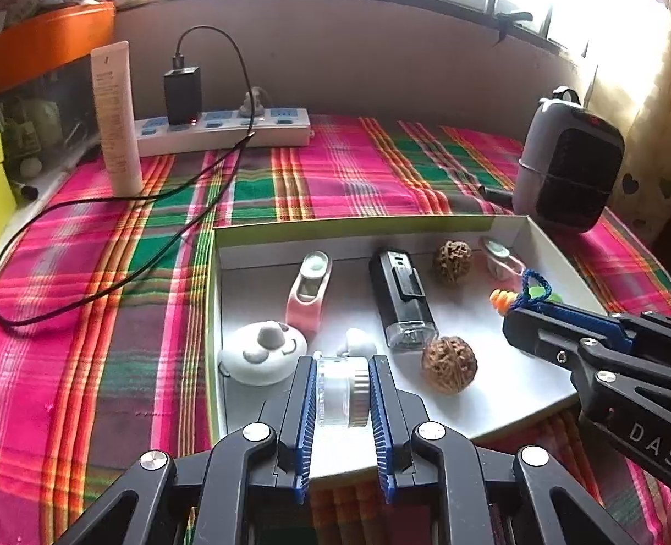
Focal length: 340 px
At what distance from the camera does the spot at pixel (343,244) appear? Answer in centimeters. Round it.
22 centimeters
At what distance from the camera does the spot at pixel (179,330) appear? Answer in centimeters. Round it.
18 centimeters
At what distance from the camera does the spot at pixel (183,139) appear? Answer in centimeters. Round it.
34 centimeters
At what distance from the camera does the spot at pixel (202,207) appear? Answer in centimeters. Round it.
27 centimeters
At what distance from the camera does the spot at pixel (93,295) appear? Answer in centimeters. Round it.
18 centimeters
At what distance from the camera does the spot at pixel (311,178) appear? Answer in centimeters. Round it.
31 centimeters
